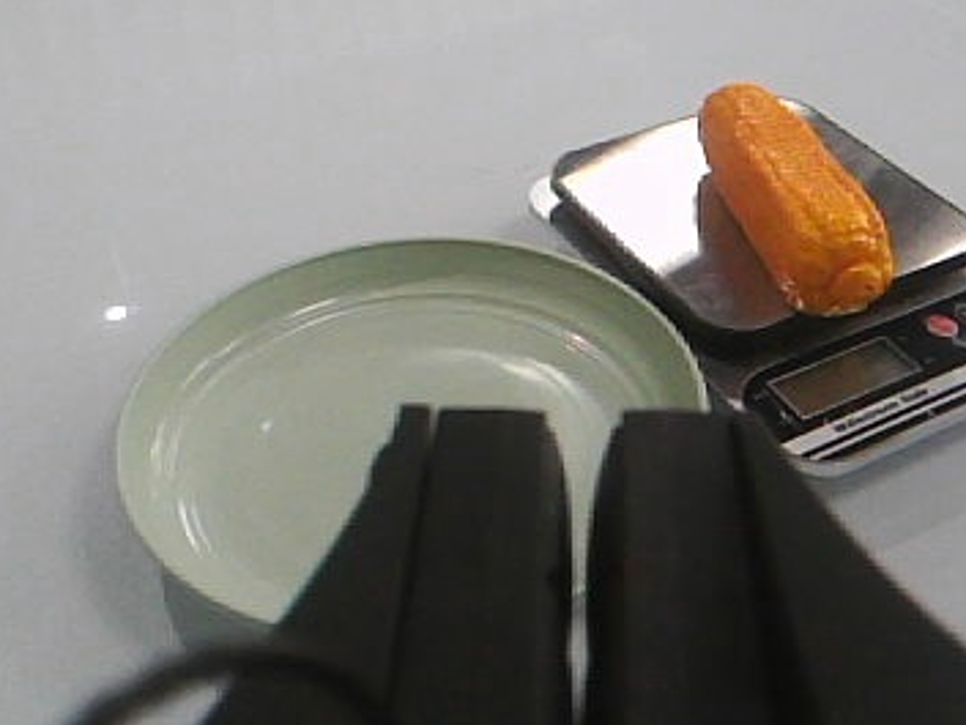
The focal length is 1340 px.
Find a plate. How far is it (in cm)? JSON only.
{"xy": [255, 422], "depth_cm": 47.7}
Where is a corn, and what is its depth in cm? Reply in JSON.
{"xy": [808, 217], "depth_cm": 47.4}
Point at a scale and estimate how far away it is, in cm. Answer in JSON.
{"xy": [857, 387], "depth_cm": 47.5}
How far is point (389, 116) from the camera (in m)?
0.693
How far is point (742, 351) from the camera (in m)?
0.485
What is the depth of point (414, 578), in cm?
8.9
